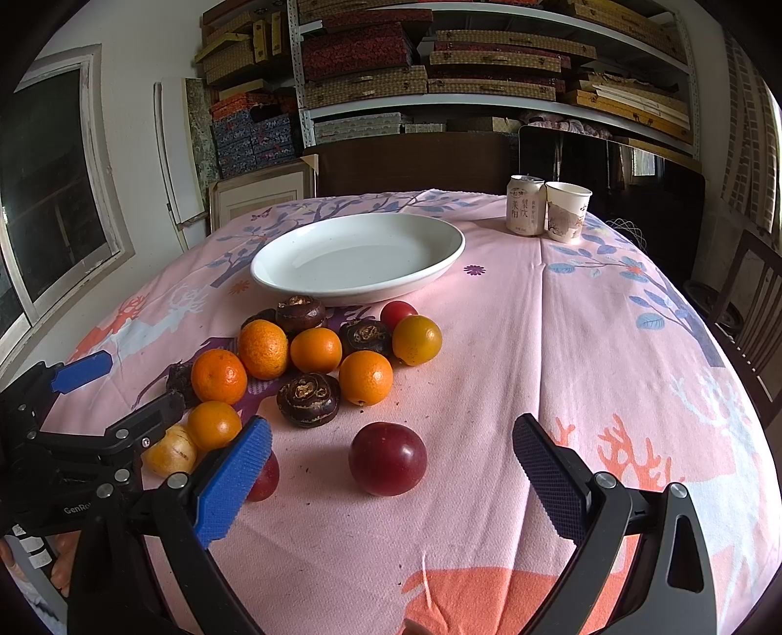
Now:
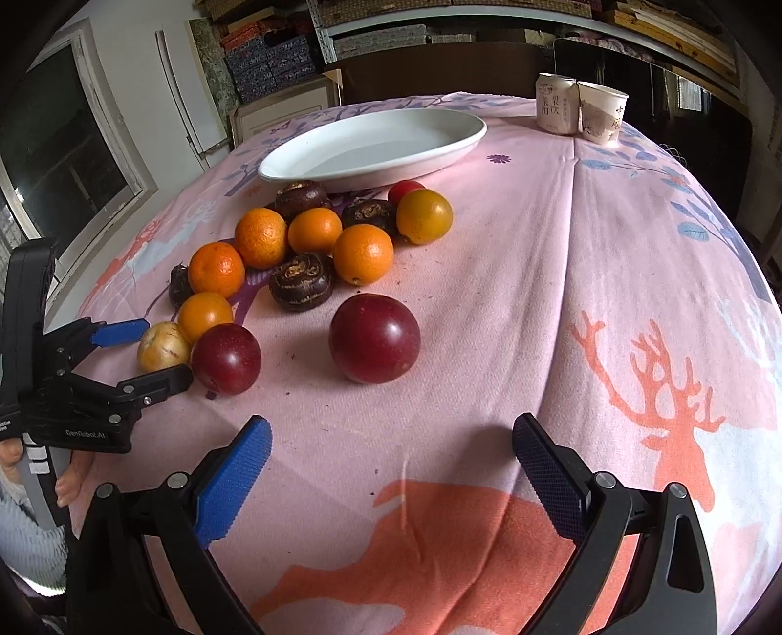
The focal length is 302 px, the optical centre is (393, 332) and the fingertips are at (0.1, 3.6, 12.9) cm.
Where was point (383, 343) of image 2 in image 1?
[398, 464]
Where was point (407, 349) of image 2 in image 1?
[419, 468]
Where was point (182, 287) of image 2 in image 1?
[182, 387]
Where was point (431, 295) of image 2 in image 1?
[428, 415]
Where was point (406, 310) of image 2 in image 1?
[416, 436]
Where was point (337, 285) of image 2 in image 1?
[342, 404]
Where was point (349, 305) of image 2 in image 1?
[368, 433]
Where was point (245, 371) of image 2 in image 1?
[265, 483]
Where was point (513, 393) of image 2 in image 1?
[505, 492]
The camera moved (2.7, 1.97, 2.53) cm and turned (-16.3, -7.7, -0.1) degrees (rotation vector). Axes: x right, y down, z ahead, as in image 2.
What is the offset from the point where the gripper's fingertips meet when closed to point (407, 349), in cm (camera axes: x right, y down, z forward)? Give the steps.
Match in image 1: (419, 468)
Lens distortion: small
With the camera's turn undone = (419, 468) rotated by (16.3, 7.7, 0.1) degrees = (457, 376)
Shift in x = 457 - 407 = 50 px
Pixels from centre = 457 - 393 = 64 px
Depth = (focal length * move right - pixels from centre * move ahead) / shift = (302 * 2.7 - 64 * 2.53) / 50 = (815.4 - 161.92) / 50 = 653.48 / 50 = 13.1 cm
Right of the camera = (x - centre x) * depth / focal length = (407 - 393) * 13.1 / 302 = 0.6 cm
Down from the camera = (y - centre y) * depth / focal length = (349 - 332) * 13.1 / 302 = 0.7 cm
From the fingertips = (right, down, depth) - fingertips = (0.6, 0.7, 13.1) - (0.1, 3.6, 12.9) = (0.5, -2.9, 0.2) cm
Between the fingers? no
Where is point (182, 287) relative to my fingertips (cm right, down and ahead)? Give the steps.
Match in image 1: (182, 387)
Lens distortion: too large to triangulate
Depth by eye ≈ 19.5 cm
Right of the camera ≈ -16.7 cm
Down from the camera ≈ -3.6 cm
From the fingertips = (right, down, depth) - fingertips = (-16.7, -3.6, 19.5) - (0.1, 3.6, 12.9) = (-16.8, -7.2, 6.6) cm
Between the fingers? no
